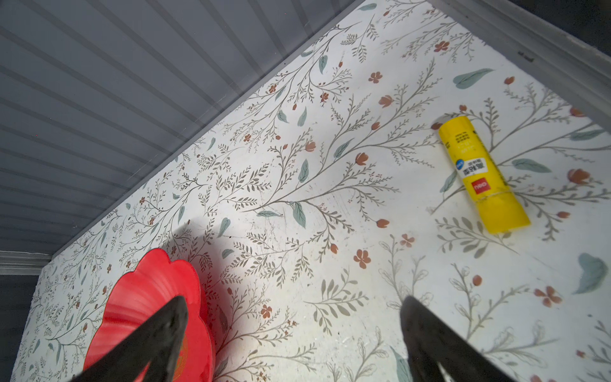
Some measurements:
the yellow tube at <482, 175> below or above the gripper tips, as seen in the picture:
Above
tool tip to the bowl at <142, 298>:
35.8cm
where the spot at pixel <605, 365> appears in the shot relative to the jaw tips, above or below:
Below
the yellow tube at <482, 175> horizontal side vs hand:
Right
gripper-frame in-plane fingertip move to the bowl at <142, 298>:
Left by 23.6cm, then down by 21.0cm
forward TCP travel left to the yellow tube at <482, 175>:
9.2cm
